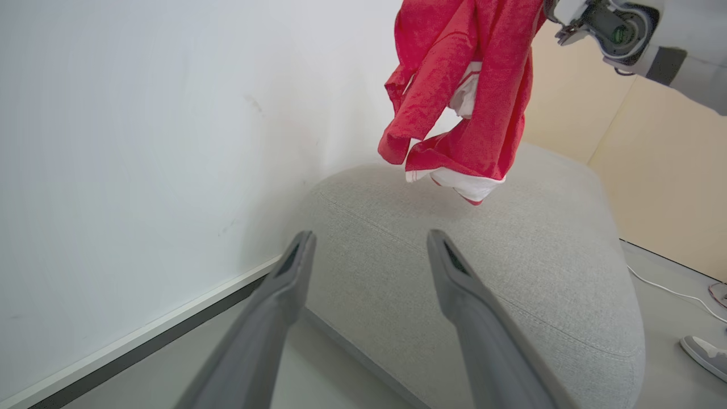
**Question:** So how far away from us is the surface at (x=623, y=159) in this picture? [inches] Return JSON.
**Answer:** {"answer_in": 40.2}

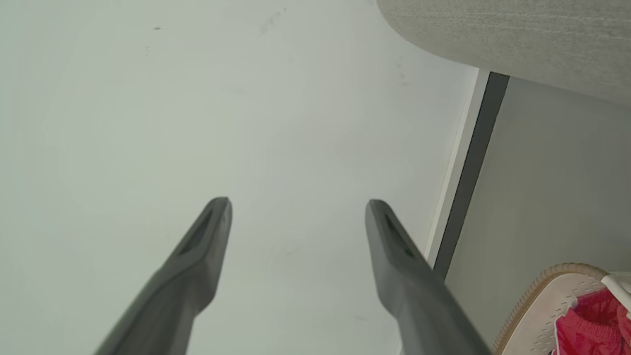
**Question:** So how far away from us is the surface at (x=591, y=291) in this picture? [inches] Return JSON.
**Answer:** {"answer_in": 15.6}

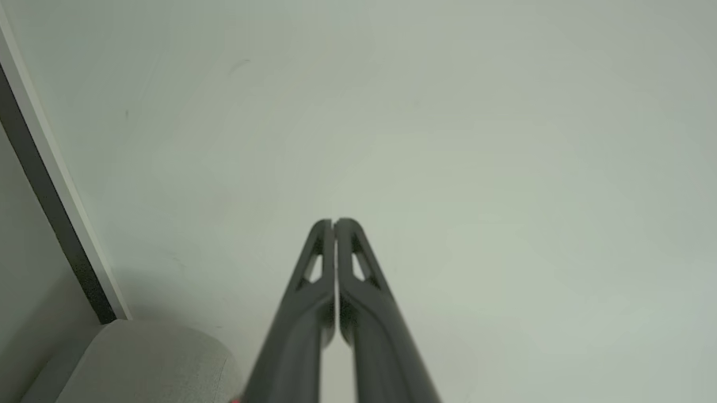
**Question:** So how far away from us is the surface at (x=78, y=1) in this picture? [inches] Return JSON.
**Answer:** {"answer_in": 17.9}

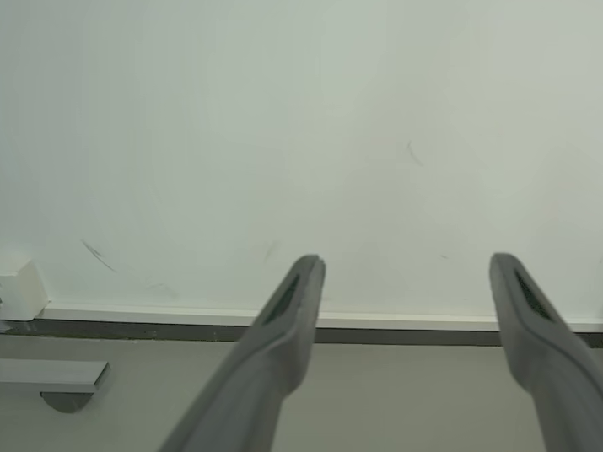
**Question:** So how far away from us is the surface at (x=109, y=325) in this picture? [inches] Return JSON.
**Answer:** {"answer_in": 31.4}

